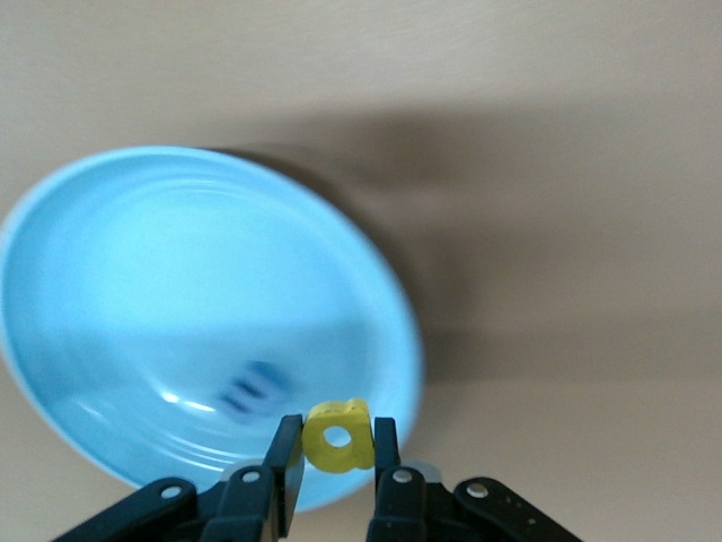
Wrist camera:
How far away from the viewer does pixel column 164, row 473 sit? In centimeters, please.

24.2 cm

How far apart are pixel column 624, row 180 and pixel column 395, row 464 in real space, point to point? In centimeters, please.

14.2 cm

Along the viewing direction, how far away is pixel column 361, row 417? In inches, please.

5.9 in

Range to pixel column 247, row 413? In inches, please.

9.2 in

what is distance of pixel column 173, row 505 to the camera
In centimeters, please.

10.4 cm

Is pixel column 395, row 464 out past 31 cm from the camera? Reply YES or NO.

NO

